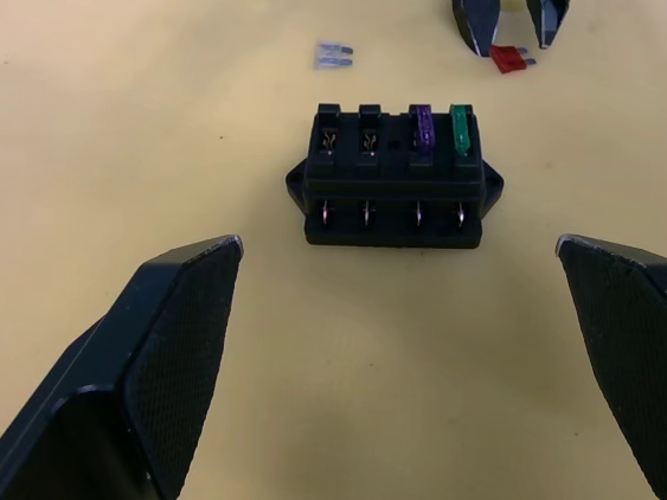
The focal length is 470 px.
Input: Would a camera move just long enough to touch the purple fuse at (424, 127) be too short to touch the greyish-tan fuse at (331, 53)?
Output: Yes
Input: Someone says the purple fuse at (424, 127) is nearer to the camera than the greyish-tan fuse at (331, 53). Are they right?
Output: Yes
